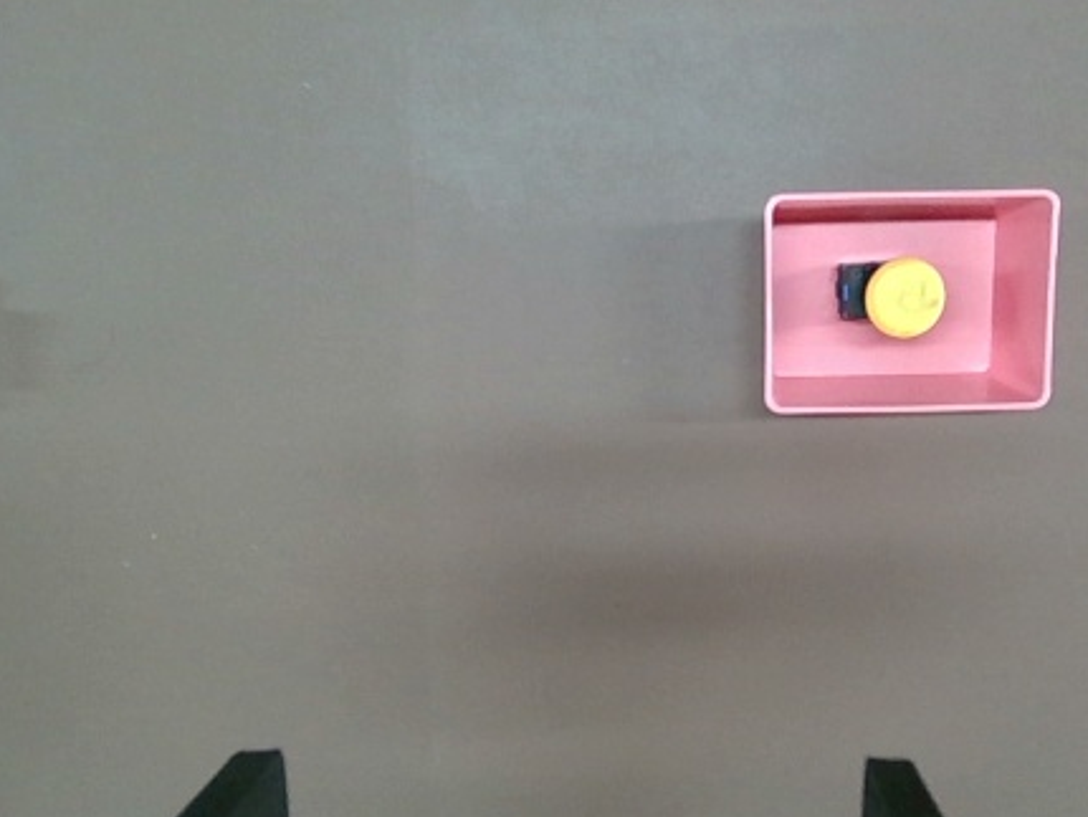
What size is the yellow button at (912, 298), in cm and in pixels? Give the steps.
Real size ≈ 3.8 cm
Opposite edges: (866, 298), (945, 298)
Size in pixels = 945 - 866 = 79 px
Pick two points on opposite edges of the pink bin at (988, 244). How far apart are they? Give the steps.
Real size ≈ 15.1 cm
Opposite edges: (767, 302), (1053, 302)
Size in pixels = 1053 - 767 = 286 px
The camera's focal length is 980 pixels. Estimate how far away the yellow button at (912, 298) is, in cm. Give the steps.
Distance from the camera = focal length × real size / size in pixels = 980 × 3.8 / 79 = 47.1 cm
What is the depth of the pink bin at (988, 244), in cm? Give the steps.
Distance from the camera = focal length × real size / size in pixels = 980 × 15.1 / 286 = 51.7 cm
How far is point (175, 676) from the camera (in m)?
0.603
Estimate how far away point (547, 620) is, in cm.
59.3
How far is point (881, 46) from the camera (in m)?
0.530
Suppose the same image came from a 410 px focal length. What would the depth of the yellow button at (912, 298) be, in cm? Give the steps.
Distance from the camera = focal length × real size / size in pixels = 410 × 3.8 / 79 = 19.7 cm
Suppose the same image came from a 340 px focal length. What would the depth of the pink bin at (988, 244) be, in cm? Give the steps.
Distance from the camera = focal length × real size / size in pixels = 340 × 15.1 / 286 = 18.0 cm
